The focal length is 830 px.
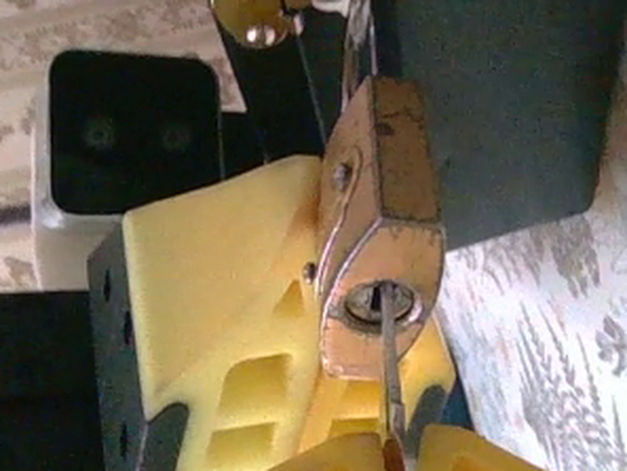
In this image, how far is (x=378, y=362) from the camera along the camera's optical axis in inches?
4.27

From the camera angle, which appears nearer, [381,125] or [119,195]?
[381,125]

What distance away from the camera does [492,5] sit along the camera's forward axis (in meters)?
0.160

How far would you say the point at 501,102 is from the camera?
18.5 cm

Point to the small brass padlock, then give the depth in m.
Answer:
[378, 208], 0.096 m

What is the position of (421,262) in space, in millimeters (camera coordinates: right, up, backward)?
(13, -3, -99)

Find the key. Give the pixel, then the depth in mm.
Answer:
[389, 393], 97 mm

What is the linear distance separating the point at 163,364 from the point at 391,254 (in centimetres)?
3.7

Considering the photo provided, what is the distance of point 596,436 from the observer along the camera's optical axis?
0.981 feet

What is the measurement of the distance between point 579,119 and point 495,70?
1.43 inches

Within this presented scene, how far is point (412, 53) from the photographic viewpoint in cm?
16.5

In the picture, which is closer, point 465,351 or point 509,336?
point 509,336

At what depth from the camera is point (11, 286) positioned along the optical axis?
2.713 ft

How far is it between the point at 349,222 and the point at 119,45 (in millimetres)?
742

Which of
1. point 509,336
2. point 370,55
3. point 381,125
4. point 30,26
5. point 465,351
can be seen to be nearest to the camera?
point 381,125

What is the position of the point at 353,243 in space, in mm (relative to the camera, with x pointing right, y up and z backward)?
(5, -1, -98)

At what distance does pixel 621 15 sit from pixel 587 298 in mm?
118

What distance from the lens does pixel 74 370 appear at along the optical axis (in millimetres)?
171

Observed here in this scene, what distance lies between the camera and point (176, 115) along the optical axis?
0.208m
